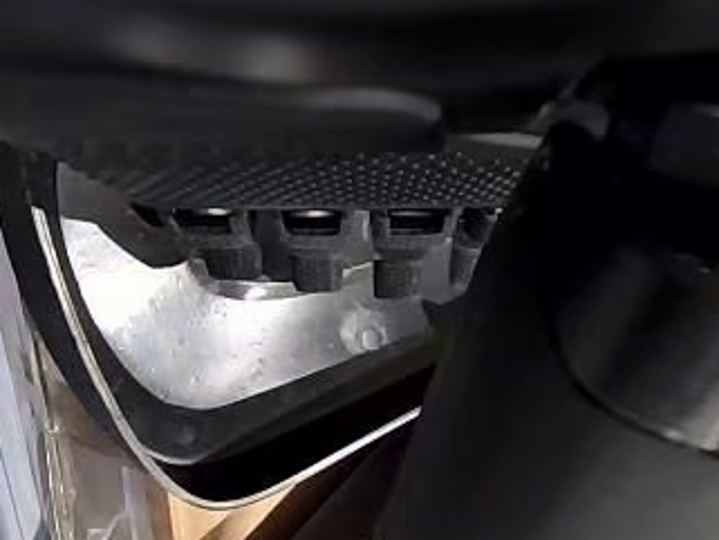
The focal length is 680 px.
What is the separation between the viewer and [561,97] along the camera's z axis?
61mm

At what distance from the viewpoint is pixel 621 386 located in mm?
63

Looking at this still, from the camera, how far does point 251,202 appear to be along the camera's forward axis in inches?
3.54

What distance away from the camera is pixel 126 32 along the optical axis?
5.3 centimetres

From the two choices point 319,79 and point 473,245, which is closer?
point 319,79

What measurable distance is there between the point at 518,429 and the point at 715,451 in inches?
0.72

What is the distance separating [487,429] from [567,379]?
0.038 feet

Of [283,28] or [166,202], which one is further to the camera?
[166,202]

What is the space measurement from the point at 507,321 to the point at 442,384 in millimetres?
14

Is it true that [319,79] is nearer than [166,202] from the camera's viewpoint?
Yes

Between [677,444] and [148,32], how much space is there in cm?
5.8

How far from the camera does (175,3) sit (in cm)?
5.2

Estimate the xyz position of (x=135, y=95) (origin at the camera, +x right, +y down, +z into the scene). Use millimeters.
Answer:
(-19, -14, 59)

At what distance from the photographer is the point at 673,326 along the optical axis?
0.059 metres

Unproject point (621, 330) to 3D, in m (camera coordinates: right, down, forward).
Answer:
(0.024, 0.006, 0.062)

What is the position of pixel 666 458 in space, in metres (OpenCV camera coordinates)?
(0.029, 0.018, 0.063)

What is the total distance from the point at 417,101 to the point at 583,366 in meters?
0.029

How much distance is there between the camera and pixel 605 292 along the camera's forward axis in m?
0.062

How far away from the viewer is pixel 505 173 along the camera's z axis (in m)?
0.079

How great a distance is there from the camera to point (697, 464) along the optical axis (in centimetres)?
6.2
